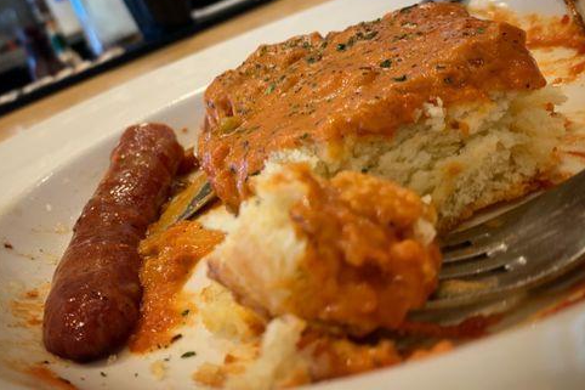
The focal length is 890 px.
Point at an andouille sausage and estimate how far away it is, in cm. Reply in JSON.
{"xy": [109, 248], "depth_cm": 28.7}
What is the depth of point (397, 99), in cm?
25.4
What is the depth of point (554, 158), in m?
0.27
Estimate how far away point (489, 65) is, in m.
0.26
